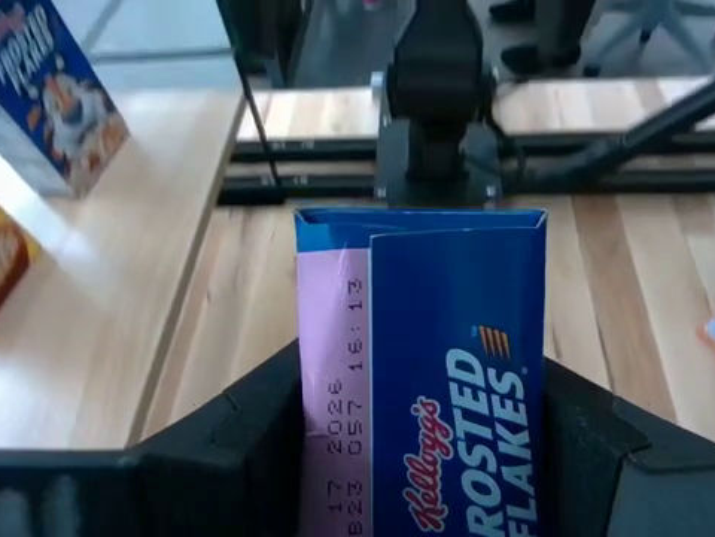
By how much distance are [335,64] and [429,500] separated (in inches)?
77.69

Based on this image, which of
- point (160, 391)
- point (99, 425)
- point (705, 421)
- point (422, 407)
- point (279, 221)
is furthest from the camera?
point (279, 221)

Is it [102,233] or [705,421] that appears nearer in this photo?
[102,233]

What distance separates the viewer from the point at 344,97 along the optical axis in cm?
61.3

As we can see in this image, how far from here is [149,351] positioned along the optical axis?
270 mm

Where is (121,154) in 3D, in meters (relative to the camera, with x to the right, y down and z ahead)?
(-0.179, -0.086, 0.367)

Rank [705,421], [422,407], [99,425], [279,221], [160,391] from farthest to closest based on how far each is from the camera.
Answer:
[279,221]
[160,391]
[705,421]
[99,425]
[422,407]

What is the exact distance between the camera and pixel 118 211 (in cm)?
33.4

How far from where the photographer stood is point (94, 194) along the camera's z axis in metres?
0.35

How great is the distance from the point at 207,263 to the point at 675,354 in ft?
1.41

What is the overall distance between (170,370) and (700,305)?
18.30 inches

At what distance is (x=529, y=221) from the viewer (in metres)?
0.08

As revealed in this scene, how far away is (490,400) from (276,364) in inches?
1.48

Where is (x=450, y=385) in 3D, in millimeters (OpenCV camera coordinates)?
(14, 17, 70)

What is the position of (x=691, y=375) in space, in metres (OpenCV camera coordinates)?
(0.265, 0.084, 0.373)

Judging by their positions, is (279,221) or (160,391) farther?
(279,221)

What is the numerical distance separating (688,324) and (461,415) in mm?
420

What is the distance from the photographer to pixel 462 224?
0.07 m

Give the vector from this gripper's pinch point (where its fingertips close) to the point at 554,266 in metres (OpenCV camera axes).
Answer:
(0.171, -0.022, 0.334)

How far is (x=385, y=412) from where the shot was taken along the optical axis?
70 mm

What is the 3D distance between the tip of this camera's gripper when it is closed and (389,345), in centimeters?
4.0

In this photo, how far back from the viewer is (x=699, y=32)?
192.2 cm

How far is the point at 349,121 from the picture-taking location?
1.921ft

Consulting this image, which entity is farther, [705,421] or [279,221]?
[279,221]

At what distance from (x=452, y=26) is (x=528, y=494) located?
366mm

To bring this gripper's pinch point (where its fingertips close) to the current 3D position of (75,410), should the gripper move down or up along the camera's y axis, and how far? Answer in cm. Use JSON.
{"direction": "down", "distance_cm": 5.5}

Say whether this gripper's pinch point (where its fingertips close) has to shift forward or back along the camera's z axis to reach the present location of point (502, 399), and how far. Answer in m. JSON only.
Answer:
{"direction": "back", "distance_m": 0.038}
